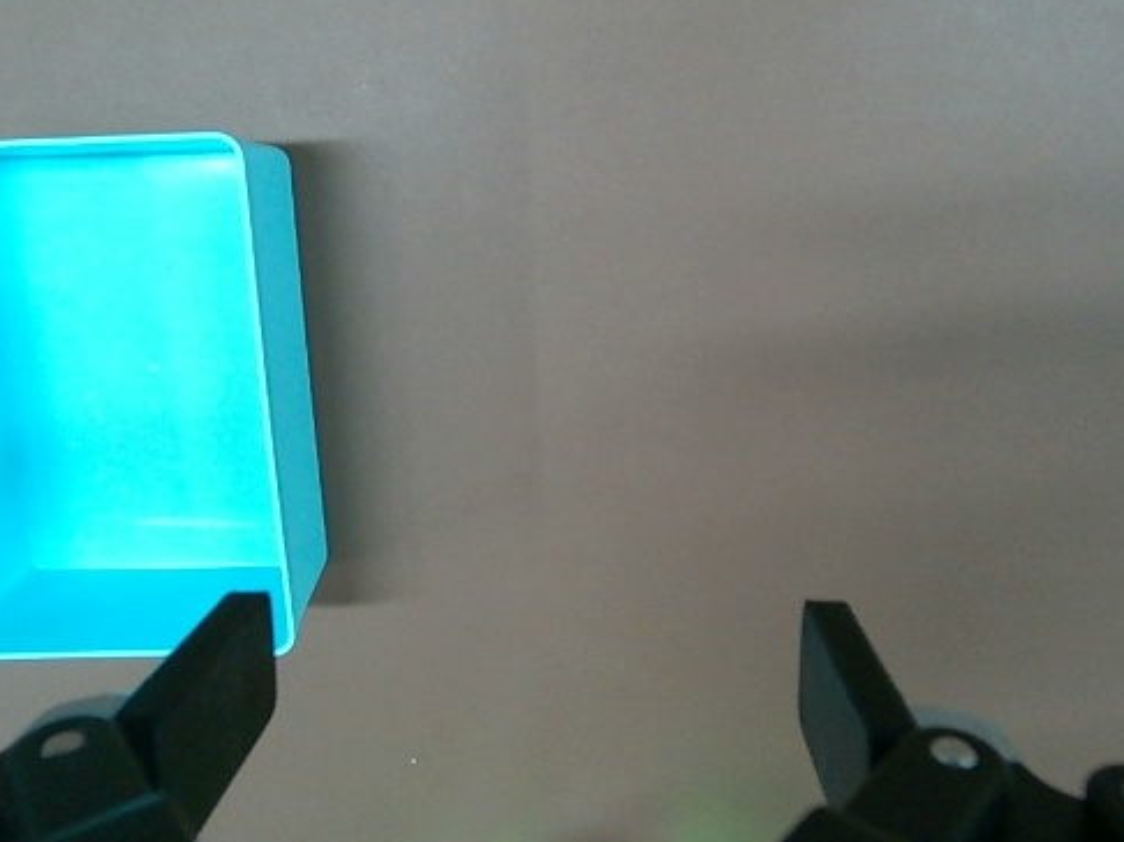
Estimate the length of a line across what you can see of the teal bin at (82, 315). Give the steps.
Physical span: about 33.7 cm
Opposite edges: (76, 139), (95, 655)
Span in pixels = sqrt((95 - 76)^2 + (655 - 139)^2) = 516 px
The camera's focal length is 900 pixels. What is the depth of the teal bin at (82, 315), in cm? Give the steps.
Distance from the camera = focal length * physical span / span in pixels = 900 * 33.7 / 516 = 58.8 cm
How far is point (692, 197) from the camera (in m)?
0.597
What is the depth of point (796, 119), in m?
0.586
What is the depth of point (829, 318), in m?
0.612
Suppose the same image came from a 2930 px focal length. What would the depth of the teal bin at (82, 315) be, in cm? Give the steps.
Distance from the camera = focal length * physical span / span in pixels = 2930 * 33.7 / 516 = 191.4 cm
